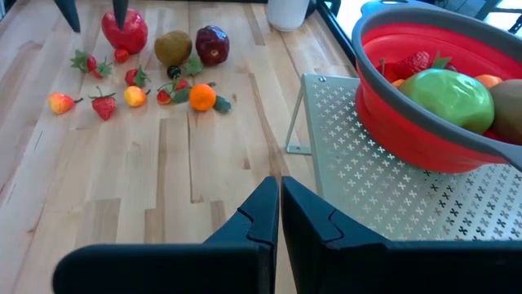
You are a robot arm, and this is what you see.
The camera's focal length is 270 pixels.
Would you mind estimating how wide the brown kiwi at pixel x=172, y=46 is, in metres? 0.071 m
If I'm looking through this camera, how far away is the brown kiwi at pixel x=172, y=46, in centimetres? 47.4 cm
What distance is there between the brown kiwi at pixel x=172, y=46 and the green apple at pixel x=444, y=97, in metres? 0.425 m
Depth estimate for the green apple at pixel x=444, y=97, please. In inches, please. 8.2 in
